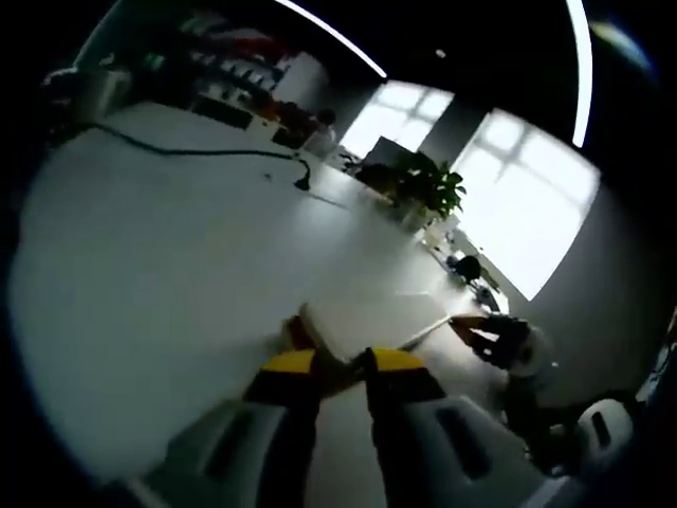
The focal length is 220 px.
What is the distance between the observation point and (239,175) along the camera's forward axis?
36.1 cm

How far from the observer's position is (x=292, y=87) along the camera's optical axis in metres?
3.703

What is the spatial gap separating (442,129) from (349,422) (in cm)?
331.8

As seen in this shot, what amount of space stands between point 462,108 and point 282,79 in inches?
139.57

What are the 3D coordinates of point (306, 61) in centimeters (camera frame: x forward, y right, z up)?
(342.1, -83.5, 404.1)

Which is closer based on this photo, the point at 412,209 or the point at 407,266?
the point at 407,266

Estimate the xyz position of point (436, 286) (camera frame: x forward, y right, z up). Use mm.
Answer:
(497, 219, -87)

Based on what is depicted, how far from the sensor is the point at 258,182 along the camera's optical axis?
1.262 ft

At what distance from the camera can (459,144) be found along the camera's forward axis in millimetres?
2369

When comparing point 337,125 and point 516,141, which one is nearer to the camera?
point 516,141

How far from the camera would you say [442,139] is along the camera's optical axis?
254.0 centimetres

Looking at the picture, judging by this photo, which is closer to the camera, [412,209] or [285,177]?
[285,177]

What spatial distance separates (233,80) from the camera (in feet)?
9.695

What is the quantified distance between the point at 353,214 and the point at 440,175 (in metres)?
0.608

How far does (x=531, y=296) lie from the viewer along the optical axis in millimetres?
1643

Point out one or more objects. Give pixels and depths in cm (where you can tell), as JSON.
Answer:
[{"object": "cable", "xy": [202, 152]}, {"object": "plant", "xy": [432, 189], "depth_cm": 92.9}, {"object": "case", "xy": [365, 321], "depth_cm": 14.4}]

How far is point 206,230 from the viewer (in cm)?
19.6

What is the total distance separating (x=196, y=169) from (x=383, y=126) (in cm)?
376.5
